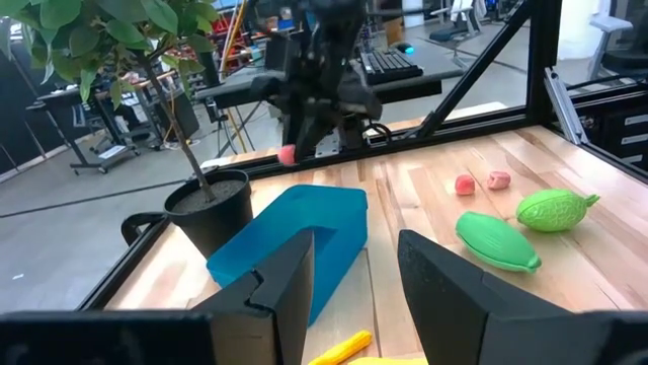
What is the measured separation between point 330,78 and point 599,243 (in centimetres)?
39.0

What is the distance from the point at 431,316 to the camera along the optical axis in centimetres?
8.0

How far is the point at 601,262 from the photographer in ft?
1.241

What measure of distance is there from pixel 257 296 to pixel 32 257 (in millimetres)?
3187

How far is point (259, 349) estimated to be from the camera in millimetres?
50

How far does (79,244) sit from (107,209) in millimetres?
527

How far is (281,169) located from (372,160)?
0.219 metres

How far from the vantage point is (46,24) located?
0.295 meters

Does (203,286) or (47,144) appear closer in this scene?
(203,286)

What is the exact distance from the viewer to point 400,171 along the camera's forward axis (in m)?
0.695

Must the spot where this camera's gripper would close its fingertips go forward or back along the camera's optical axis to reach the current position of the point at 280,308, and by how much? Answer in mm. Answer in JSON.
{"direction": "back", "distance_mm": 48}

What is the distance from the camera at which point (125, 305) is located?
49.0 centimetres

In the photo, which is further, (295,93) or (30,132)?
(30,132)

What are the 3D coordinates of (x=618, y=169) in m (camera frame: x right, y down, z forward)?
(0.475, -0.026, 0.528)

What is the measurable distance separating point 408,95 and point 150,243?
0.787 meters

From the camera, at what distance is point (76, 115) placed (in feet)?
12.354

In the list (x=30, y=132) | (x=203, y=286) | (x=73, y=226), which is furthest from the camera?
(x=30, y=132)

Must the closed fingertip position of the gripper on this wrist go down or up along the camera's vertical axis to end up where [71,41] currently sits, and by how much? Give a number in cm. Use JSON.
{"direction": "up", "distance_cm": 16.2}

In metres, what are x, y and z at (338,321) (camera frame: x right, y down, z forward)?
(0.014, 0.160, 0.386)

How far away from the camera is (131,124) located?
3815mm

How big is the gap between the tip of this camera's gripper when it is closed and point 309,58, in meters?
0.310

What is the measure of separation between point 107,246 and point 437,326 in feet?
8.925

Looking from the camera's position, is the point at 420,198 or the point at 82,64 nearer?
the point at 82,64

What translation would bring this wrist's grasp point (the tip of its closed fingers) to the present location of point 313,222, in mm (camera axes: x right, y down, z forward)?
(-31, 38, 398)

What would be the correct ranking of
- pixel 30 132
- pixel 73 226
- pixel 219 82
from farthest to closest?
1. pixel 30 132
2. pixel 73 226
3. pixel 219 82

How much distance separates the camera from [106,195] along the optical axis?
3.098m

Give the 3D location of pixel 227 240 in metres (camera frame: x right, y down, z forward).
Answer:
(-0.149, 0.082, 0.492)
